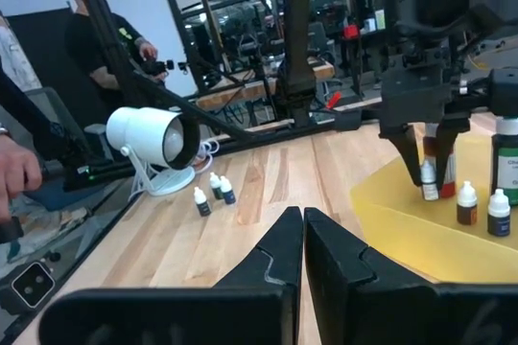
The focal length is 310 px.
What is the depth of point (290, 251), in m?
0.072
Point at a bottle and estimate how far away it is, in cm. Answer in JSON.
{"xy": [500, 210], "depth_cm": 29.6}
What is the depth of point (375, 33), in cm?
360.2
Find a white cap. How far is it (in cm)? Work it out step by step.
Pixel: (467, 196)
Edge pixels: (466, 181), (466, 206)
Size in pixels = 206 - 181 = 25 px
True size ≈ 2.6 cm
Distance from the camera = focal length · true size / size in pixels = 310 · 2.6 / 25 = 32.2 cm
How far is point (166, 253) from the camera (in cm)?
43.2
